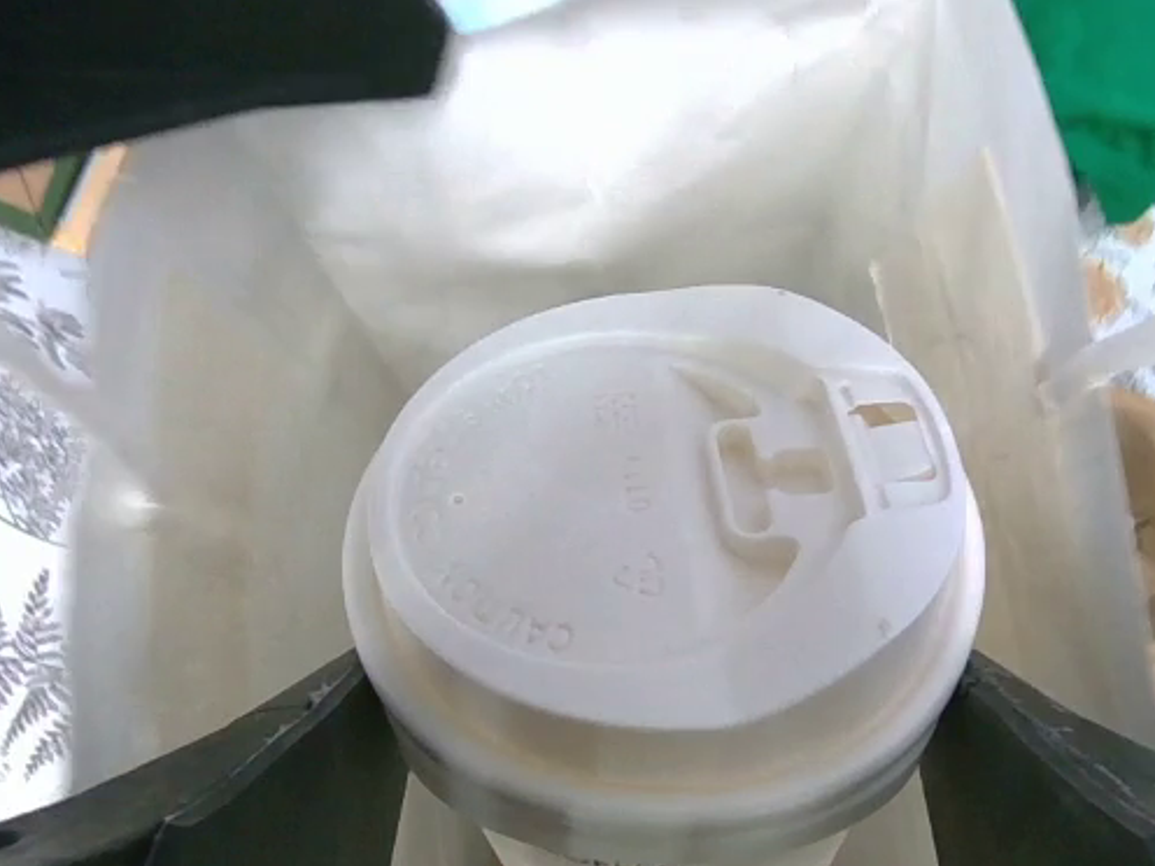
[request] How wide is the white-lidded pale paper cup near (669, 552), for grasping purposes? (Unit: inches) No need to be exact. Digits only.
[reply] 3
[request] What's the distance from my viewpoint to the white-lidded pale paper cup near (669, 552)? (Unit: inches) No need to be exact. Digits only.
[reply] 5
